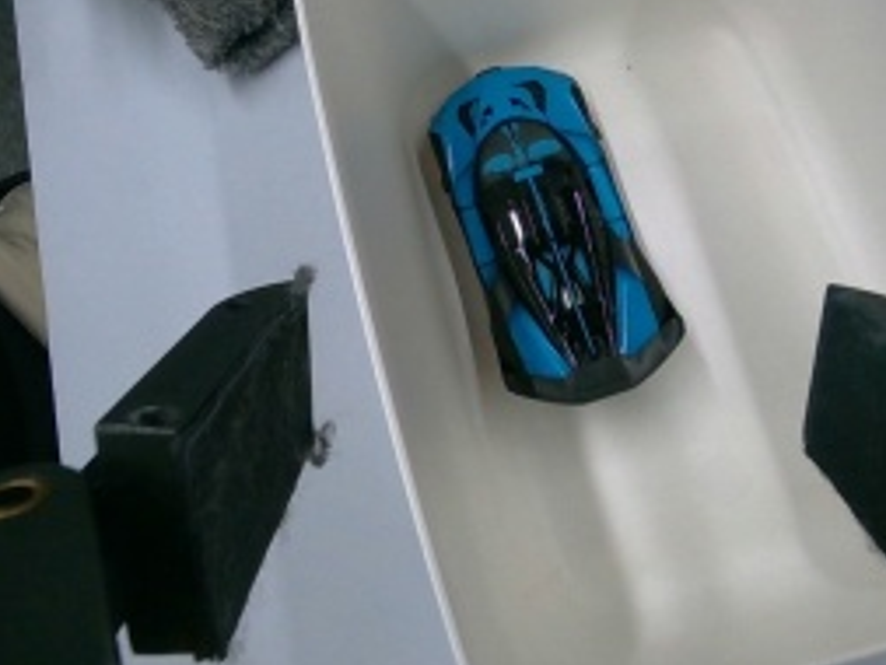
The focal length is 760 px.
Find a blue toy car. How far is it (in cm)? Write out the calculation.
Pixel: (551, 229)
Edges: (473, 266), (621, 201)
Span in pixels = sqrt((621 - 473)^2 + (266 - 201)^2) = 162 px
Actual span: about 6.3 cm
Distance = focal length * actual span / span in pixels = 760 * 6.3 / 162 = 29.6 cm
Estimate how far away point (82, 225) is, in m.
0.352
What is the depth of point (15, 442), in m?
0.397
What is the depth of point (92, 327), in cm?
33.6
